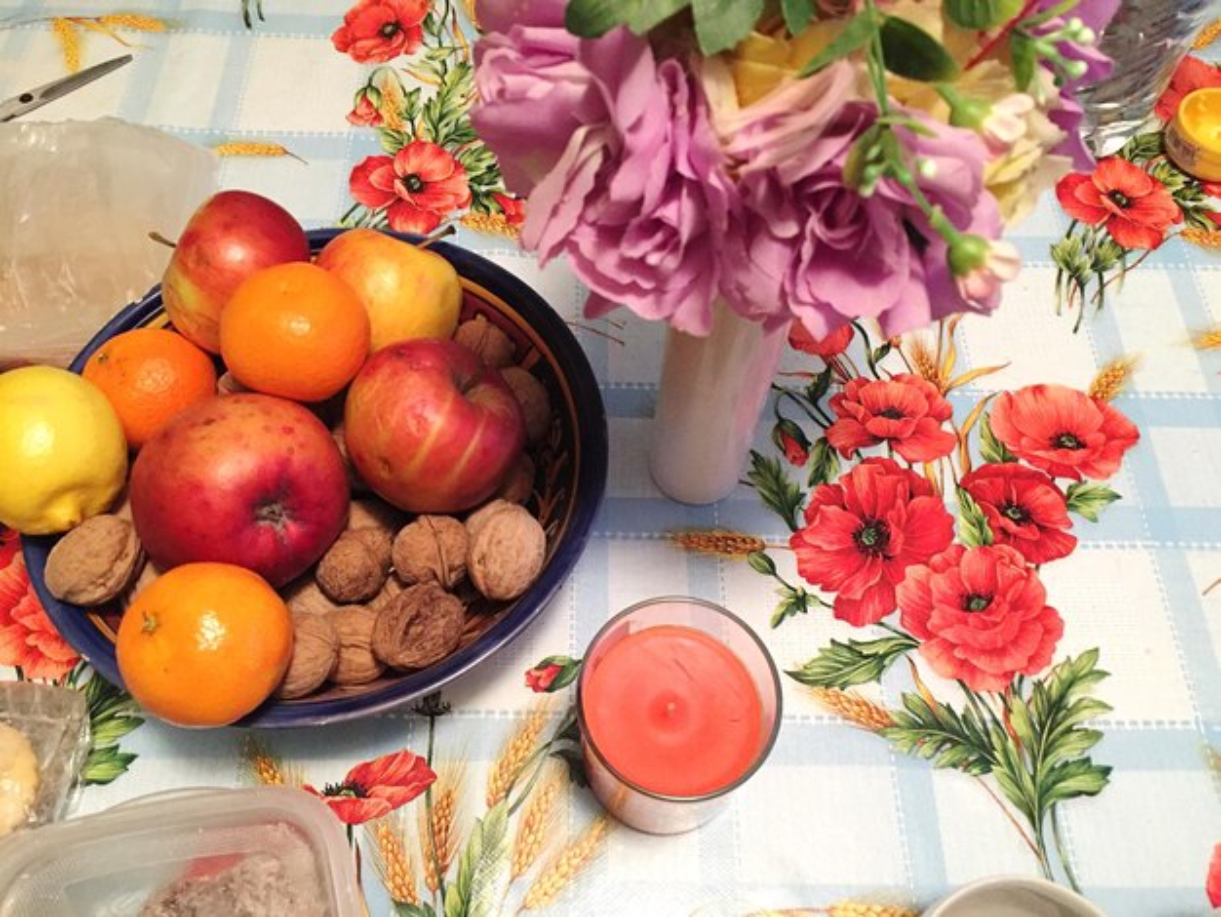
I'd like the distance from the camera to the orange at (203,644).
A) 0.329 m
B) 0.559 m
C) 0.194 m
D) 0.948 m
B) 0.559 m
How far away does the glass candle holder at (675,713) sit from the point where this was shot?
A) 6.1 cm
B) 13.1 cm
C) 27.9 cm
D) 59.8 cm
D) 59.8 cm
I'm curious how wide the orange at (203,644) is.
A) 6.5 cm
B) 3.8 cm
A) 6.5 cm
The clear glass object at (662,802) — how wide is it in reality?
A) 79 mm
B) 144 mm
A) 79 mm
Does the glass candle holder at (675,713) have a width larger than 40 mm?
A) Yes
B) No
A) Yes
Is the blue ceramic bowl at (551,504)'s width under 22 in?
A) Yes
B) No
A) Yes
